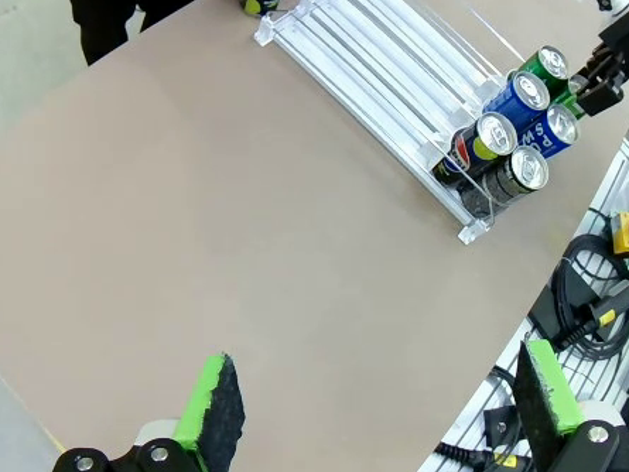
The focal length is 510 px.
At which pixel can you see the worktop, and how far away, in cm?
(171, 225), 52.9 cm

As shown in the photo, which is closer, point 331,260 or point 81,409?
point 81,409

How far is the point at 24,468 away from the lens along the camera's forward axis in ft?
3.62

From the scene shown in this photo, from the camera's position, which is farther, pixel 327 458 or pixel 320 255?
pixel 320 255

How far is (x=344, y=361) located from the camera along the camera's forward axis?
540 millimetres

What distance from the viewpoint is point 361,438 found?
1.710ft

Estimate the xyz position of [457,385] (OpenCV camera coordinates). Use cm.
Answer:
(16.6, 17.6, 56.7)

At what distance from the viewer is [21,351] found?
0.45m

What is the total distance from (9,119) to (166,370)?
127.6 centimetres

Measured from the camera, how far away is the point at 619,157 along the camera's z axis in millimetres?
960

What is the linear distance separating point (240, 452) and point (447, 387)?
0.24 metres

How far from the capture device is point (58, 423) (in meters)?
0.44

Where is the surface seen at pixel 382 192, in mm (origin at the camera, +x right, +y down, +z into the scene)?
(81, -52, 610)

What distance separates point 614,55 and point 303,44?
1.265 ft

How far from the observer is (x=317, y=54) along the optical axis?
633mm

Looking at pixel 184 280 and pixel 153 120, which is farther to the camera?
pixel 153 120

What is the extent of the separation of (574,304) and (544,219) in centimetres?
24.5

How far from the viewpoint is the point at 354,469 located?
0.51 meters
